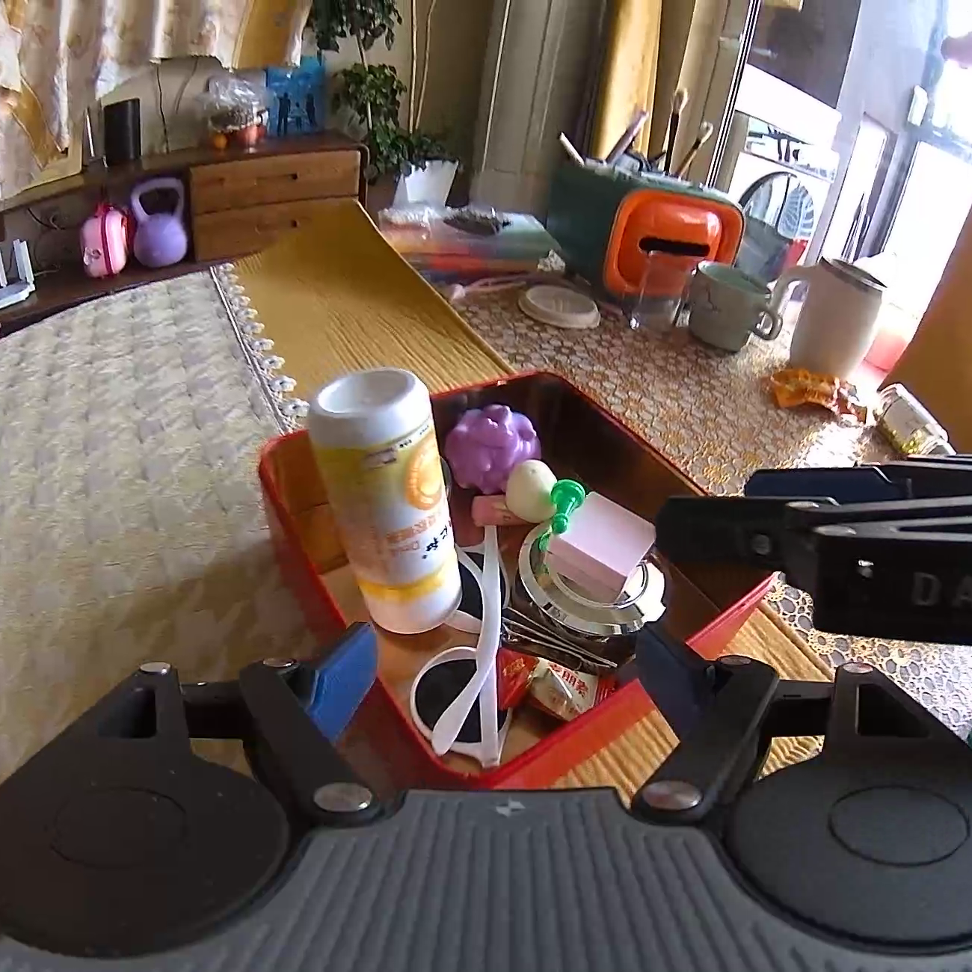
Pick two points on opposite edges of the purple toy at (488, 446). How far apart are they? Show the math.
True size: about 5.0 cm
Edge pixels: (455, 478), (523, 414)
Size in pixels = sqrt((523 - 455)^2 + (478 - 414)^2) = 93 px
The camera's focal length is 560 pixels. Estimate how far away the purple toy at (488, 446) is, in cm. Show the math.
Depth = focal length * true size / size in pixels = 560 * 5.0 / 93 = 30.1 cm
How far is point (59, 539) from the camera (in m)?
0.253
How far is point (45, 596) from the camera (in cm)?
22.5
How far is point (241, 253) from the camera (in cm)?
138.8
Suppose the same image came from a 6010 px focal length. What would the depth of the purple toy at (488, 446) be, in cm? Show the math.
Depth = focal length * true size / size in pixels = 6010 * 5.0 / 93 = 323.1 cm
